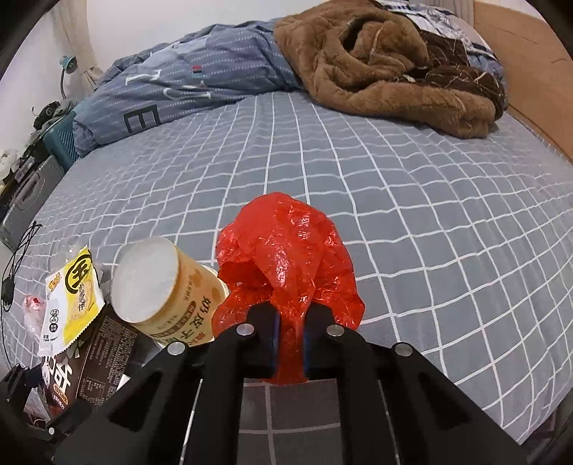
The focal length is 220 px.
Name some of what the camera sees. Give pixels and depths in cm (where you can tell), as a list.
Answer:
- blue quilt (178, 82): 51.1 cm
- box (89, 372)
- brown fleece blanket (387, 64): 38.0 cm
- crumpled red plastic bag (286, 258): 9.0 cm
- grey checked bed sheet (394, 200): 23.2 cm
- cream paper cup (168, 286): 11.3 cm

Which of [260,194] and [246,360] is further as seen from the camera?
[260,194]

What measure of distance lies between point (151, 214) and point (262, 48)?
59.8cm

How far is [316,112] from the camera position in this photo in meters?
0.452

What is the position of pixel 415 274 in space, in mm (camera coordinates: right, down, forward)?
(110, 37, 173)

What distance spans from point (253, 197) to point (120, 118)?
0.738 meters

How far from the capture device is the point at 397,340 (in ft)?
0.449

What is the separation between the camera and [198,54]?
48.9cm

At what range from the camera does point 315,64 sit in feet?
1.467

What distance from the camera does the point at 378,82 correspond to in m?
0.384

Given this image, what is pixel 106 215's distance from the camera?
0.283 meters

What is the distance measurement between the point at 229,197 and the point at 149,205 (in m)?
0.140

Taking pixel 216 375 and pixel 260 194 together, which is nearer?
pixel 216 375

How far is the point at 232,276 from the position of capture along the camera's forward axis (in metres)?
0.106

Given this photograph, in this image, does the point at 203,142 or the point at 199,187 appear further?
the point at 203,142

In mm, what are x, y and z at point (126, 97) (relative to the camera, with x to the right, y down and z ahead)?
(-577, -476, 497)

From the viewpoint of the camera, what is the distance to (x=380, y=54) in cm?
37.2

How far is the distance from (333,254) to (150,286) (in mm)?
110
